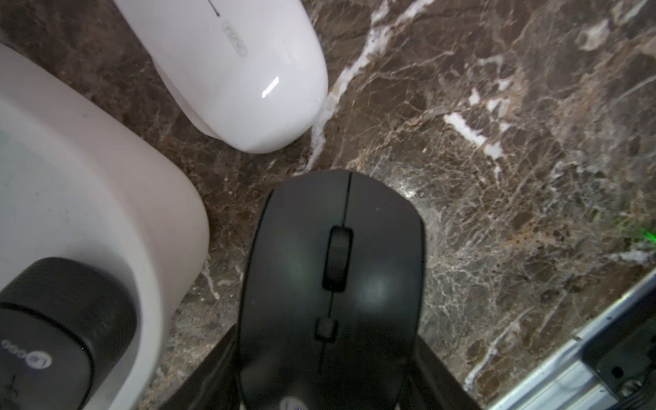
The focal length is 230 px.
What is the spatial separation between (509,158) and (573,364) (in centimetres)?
15.0

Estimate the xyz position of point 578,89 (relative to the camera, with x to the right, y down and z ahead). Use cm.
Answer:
(13.5, -5.6, 12.0)

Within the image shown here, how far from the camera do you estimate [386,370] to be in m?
0.064

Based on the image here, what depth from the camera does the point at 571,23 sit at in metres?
0.112

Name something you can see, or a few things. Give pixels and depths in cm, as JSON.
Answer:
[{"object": "black mouse", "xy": [333, 277], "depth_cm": 6.4}]

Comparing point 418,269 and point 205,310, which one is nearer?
point 418,269

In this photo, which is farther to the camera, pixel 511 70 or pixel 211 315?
pixel 211 315

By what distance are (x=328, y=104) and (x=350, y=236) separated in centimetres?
7.5

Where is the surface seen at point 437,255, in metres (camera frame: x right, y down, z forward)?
(0.070, 0.029, 0.137)

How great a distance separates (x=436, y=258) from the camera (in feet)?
0.450

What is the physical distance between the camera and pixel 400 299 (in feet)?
0.211

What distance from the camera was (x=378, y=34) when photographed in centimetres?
10.9

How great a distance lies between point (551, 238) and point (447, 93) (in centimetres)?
10.7

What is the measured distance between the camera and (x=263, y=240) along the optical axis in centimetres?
6.5

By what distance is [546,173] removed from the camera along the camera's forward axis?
0.423 feet

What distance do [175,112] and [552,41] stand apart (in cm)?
18.9

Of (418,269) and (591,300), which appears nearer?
(418,269)

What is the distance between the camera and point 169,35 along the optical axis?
8.1cm
